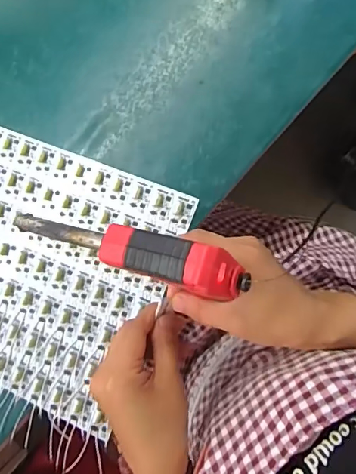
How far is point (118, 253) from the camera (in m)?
0.29
